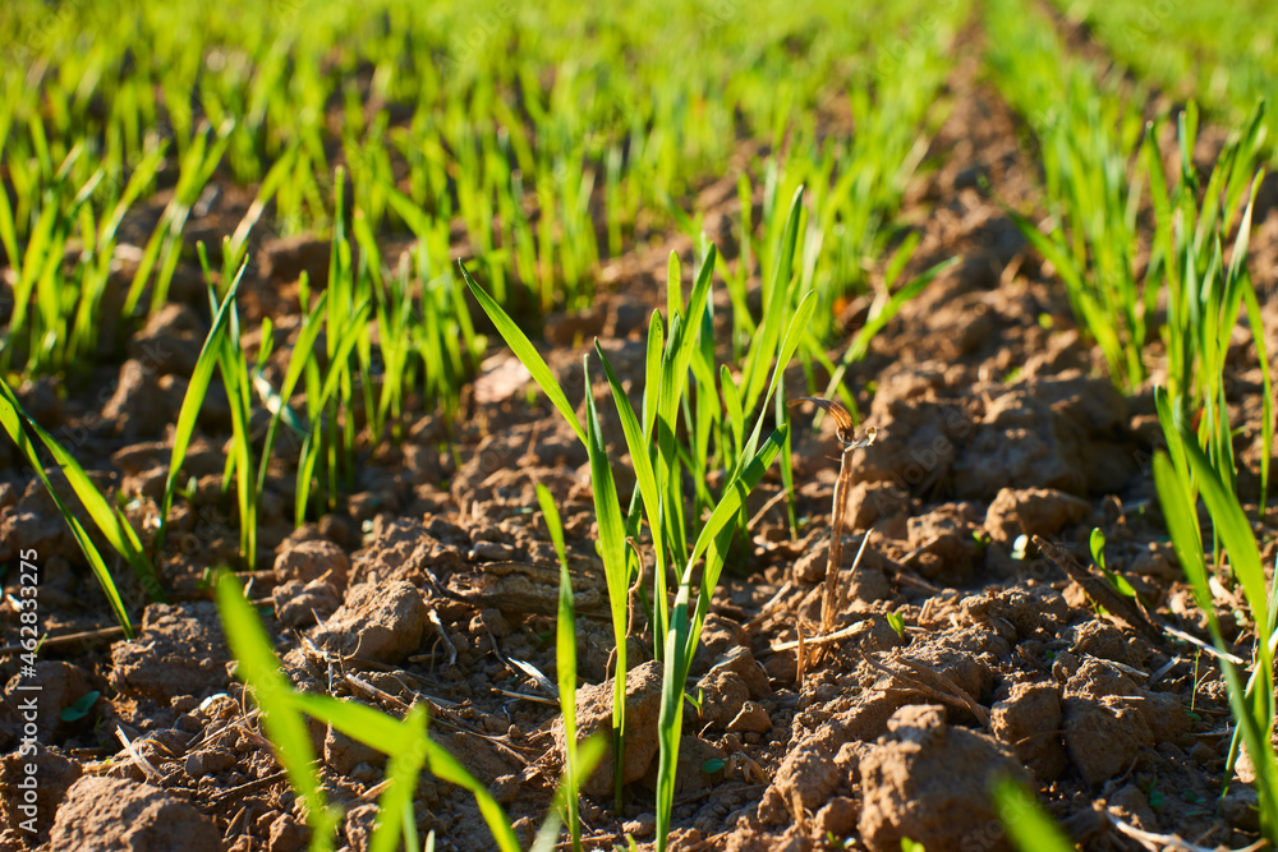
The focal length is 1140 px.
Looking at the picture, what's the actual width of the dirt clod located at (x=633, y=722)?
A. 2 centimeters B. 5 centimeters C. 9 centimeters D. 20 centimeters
A

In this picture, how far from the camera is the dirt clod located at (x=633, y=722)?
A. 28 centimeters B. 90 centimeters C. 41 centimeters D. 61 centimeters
A

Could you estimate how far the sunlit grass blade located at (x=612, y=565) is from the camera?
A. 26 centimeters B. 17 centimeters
A

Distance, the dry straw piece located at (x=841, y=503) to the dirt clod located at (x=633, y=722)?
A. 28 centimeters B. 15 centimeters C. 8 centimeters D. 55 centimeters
C

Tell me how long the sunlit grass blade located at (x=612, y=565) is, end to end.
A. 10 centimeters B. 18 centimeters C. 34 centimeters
A

